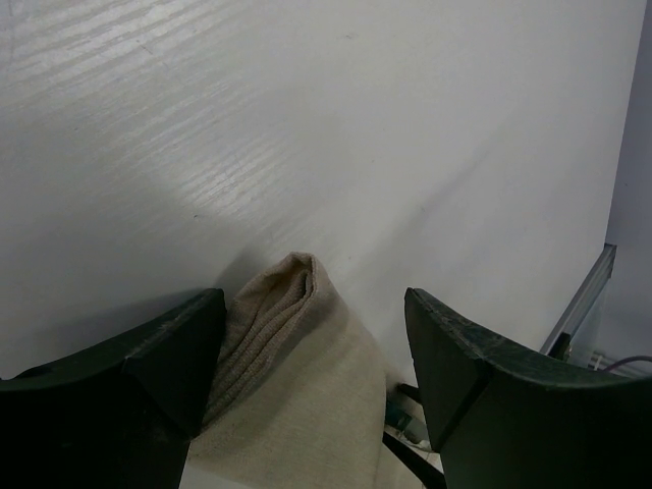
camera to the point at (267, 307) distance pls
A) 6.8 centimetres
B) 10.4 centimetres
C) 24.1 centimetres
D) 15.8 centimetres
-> D
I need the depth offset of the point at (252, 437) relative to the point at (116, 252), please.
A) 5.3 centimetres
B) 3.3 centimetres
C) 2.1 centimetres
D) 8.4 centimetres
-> B
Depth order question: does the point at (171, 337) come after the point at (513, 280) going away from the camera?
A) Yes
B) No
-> B
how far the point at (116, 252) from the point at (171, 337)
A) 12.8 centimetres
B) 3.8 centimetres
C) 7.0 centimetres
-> B
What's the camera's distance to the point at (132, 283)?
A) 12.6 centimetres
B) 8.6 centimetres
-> A
